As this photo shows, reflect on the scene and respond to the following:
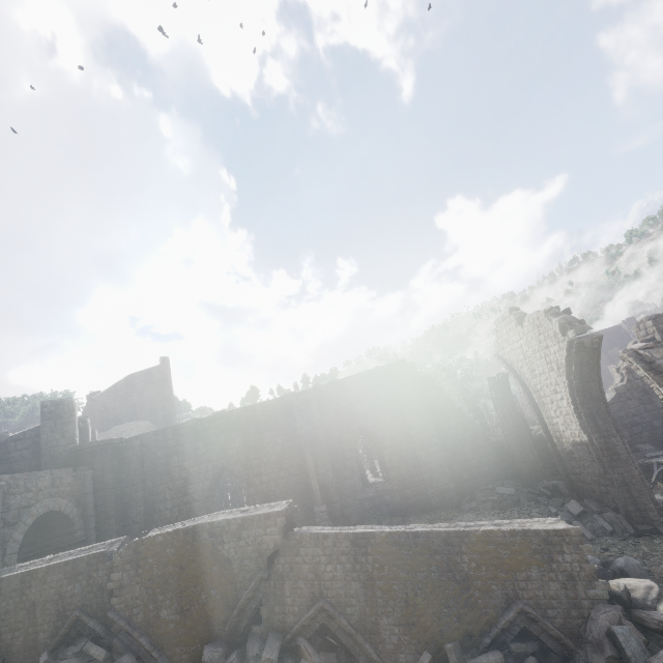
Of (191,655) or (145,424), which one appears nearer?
(191,655)

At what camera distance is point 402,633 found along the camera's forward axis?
6801 millimetres

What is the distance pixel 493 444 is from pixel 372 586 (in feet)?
39.6

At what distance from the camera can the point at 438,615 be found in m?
6.78

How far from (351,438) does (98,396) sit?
4331 cm

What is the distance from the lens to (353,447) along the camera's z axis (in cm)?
1712

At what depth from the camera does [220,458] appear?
56.7ft

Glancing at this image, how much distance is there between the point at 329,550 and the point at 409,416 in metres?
10.5

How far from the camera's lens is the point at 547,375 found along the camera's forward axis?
12.0m

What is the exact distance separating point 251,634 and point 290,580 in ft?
4.65

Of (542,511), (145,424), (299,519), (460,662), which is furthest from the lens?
(145,424)

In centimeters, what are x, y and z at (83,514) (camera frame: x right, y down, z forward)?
(-1116, 823, 1491)

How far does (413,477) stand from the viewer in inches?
649

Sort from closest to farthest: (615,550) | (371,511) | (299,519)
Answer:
(615,550), (371,511), (299,519)

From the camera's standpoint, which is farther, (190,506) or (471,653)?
(190,506)

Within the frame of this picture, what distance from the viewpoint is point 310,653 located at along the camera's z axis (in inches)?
261

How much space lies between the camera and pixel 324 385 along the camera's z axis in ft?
59.1

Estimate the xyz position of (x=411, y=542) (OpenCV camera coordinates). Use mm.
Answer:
(1747, 4588, 7215)

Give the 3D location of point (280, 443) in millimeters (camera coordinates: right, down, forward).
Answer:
(-2683, 5881, 17344)

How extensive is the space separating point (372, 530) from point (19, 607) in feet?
30.9

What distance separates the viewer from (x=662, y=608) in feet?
20.8

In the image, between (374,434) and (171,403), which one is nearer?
(374,434)

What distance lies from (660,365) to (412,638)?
26.9 ft
